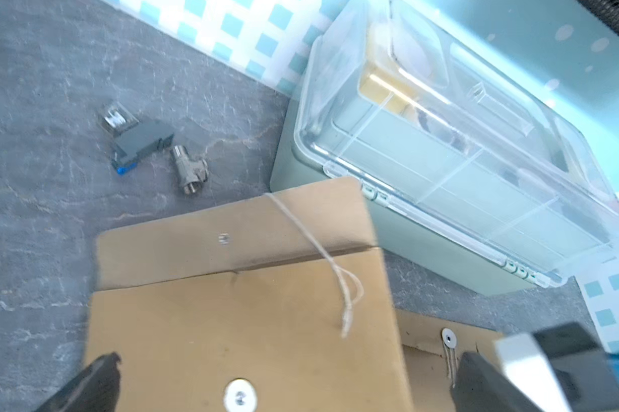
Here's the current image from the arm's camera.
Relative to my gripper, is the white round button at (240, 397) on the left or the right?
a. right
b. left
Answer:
b
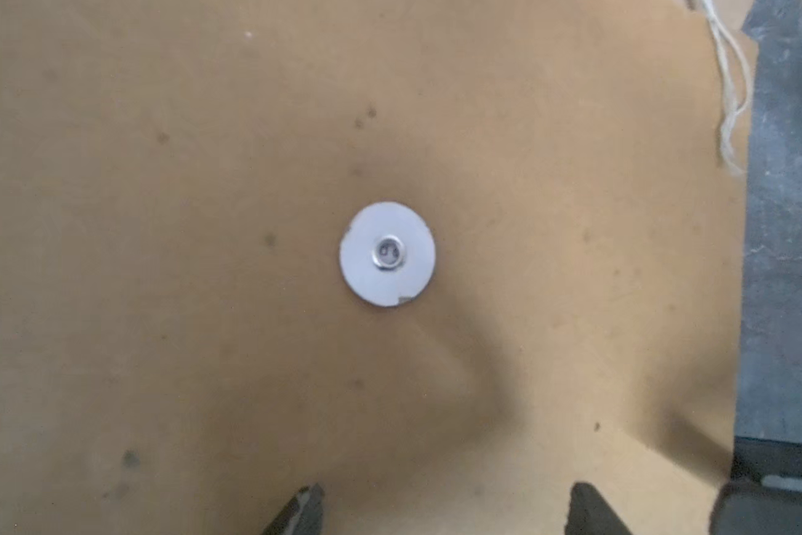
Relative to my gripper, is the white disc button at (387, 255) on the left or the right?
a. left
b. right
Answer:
a
